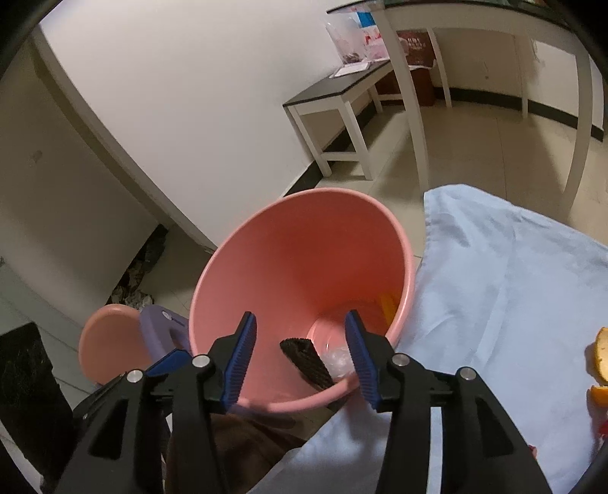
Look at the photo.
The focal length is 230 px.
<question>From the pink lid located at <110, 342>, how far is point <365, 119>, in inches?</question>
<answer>Measured in 3D, the distance from the pink lid located at <110, 342> to point <365, 119> is 70.1 in.</answer>
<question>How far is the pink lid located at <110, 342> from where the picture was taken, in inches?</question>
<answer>The distance from the camera to the pink lid located at <110, 342> comes out to 16.9 in.</answer>
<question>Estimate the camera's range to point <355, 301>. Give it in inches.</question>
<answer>Point <355, 301> appears at a camera distance of 13.3 in.</answer>
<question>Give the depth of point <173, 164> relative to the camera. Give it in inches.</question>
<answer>From the viewpoint of this photo, point <173, 164> is 25.3 in away.</answer>
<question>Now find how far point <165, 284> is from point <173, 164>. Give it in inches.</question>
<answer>In the real scene, point <173, 164> and point <165, 284> are separated by 38.1 in, point to point.</answer>
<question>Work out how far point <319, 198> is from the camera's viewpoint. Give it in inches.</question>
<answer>In camera coordinates, point <319, 198> has a depth of 9.9 in.</answer>
